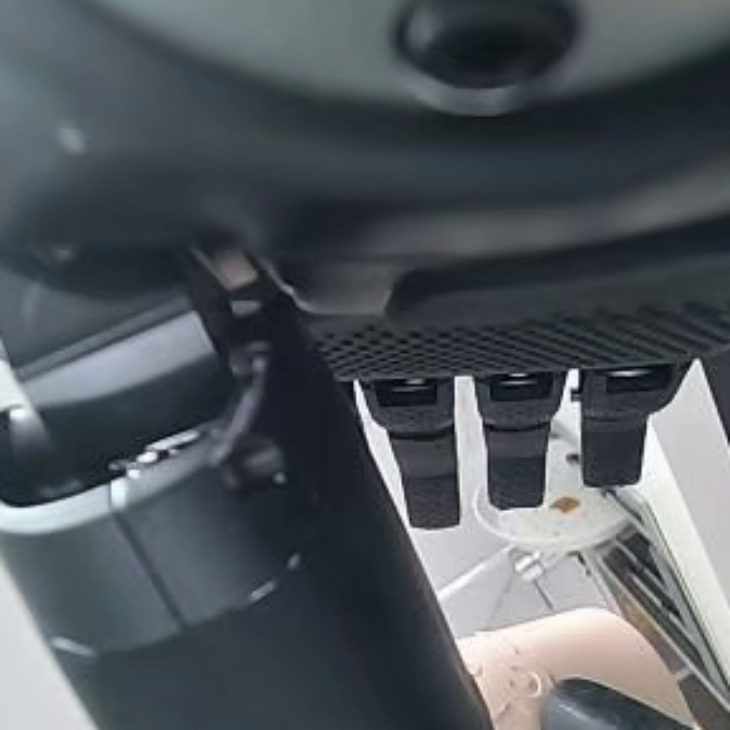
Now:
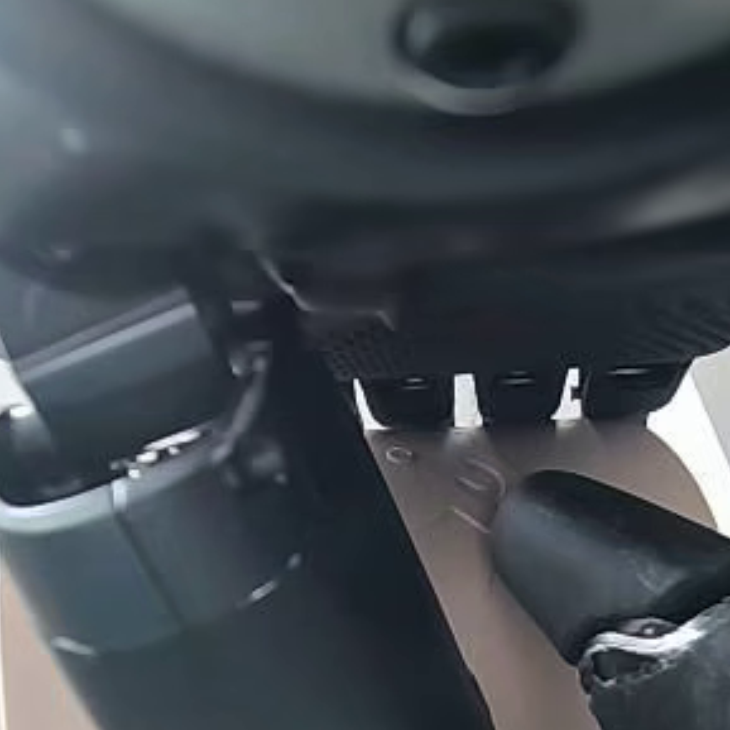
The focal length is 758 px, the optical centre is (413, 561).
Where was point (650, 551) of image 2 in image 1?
moved
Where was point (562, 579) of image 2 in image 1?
moved
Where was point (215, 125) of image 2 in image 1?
on the gripper
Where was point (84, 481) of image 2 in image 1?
on the gripper
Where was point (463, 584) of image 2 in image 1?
hidden
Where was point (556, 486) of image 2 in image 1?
moved
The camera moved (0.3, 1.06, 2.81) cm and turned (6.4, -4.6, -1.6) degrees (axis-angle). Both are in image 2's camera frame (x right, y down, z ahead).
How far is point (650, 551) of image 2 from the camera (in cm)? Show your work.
In image 1: it moved, so can't triangulate
Depth by eye ≈ 9.0 cm
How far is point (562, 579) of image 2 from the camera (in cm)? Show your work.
In image 1: it moved, so can't triangulate
Depth by eye ≈ 9.8 cm
